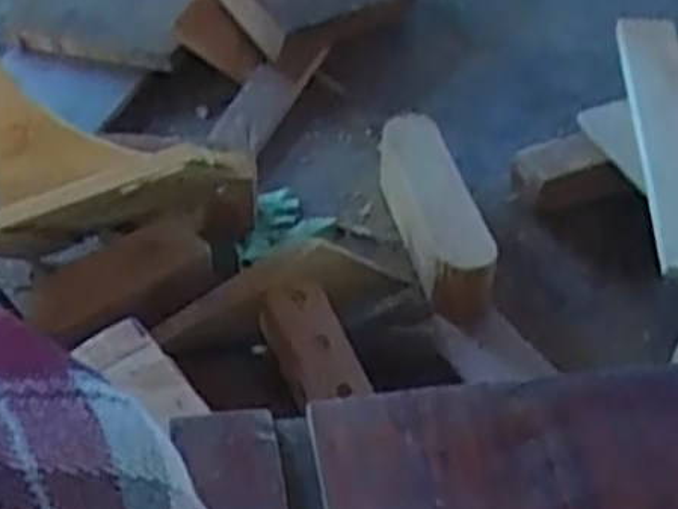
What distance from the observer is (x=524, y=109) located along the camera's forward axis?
41.65 inches

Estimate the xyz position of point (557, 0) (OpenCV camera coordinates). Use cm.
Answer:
(24.6, -28.5, 119.1)

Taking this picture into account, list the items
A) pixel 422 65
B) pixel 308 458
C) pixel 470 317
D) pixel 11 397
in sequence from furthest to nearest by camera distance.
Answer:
pixel 422 65 > pixel 470 317 > pixel 308 458 > pixel 11 397

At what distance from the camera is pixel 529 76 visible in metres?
1.08

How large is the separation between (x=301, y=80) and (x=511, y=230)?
0.29 meters

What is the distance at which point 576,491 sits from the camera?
0.51 meters

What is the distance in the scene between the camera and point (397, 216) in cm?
91.0

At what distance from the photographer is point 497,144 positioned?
1032 mm

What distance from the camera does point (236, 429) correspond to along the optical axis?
0.53m

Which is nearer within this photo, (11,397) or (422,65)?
(11,397)

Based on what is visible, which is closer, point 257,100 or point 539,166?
point 539,166

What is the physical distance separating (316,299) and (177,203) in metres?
0.15

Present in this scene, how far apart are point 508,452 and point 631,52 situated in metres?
0.60

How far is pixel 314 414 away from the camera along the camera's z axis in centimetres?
55.0

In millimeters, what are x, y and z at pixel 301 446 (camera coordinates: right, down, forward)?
(-19, 97, 528)

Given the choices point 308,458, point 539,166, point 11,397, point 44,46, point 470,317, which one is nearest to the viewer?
point 11,397

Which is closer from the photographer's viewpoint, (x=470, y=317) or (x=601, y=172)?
(x=470, y=317)

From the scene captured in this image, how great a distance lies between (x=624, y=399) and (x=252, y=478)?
7.88 inches

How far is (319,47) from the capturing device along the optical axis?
1.07 m

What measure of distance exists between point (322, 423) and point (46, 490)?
37.3 centimetres

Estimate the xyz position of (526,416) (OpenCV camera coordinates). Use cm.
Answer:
(9.6, 8.3, 54.1)

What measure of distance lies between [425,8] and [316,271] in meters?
0.50

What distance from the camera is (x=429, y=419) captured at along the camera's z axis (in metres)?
0.53
